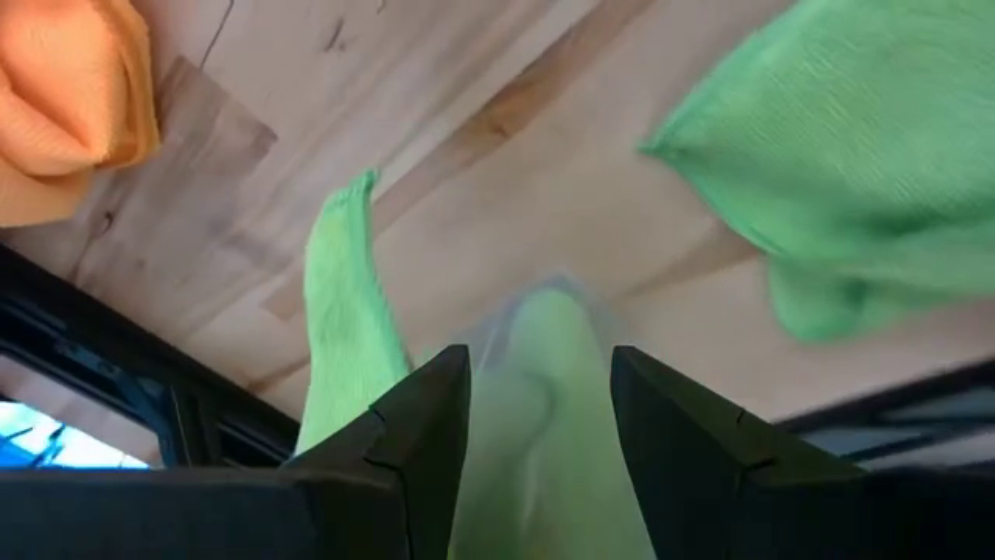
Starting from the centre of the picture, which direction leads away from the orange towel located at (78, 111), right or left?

Right

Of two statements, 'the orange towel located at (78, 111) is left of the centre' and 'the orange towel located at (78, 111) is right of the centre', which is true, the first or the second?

The first

